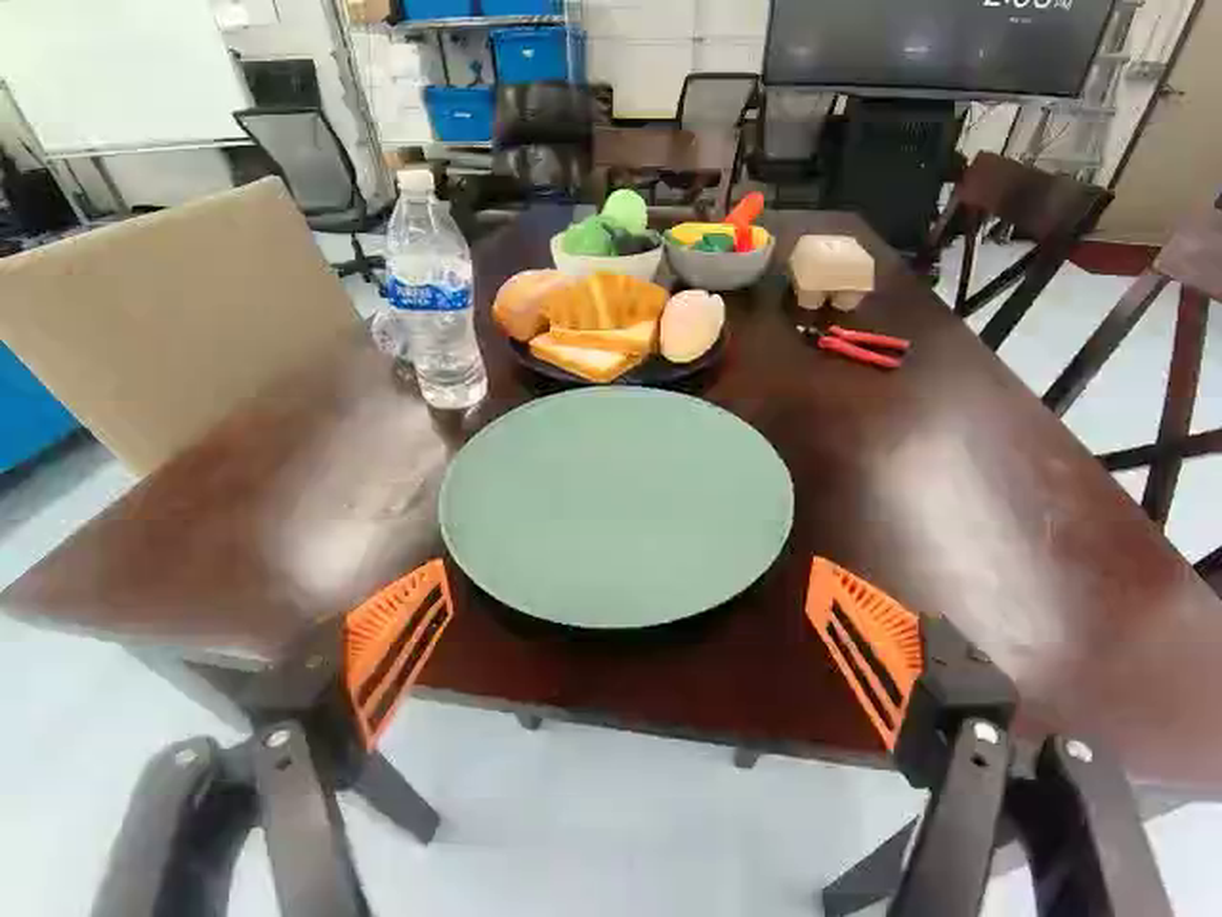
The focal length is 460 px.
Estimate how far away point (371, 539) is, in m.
0.315
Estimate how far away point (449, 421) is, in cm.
42.5
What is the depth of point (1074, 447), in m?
0.386
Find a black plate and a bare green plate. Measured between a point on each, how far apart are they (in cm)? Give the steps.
Black plate: pixel (659, 373), depth ≈ 48.6 cm
Bare green plate: pixel (617, 507), depth ≈ 33.4 cm
Offset in the image plane ≈ 13.8 cm
Depth offset = 48.6 - 33.4 = 15.2 cm
Straight-line distance = √(offset in the image plane² + depth offset²) = √(13.8² + 15.2²) = 20.5 cm
